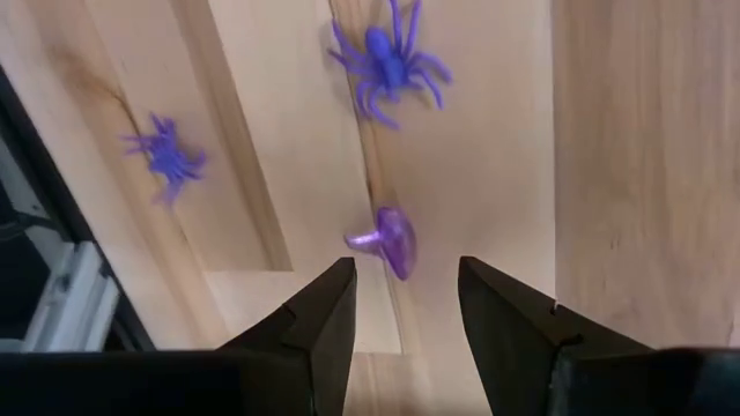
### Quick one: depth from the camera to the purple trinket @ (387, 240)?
The purple trinket @ (387, 240) sits about 11.9 centimeters away.

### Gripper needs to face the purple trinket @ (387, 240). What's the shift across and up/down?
Shift 0.7 centimeters left and 0.4 centimeters up.

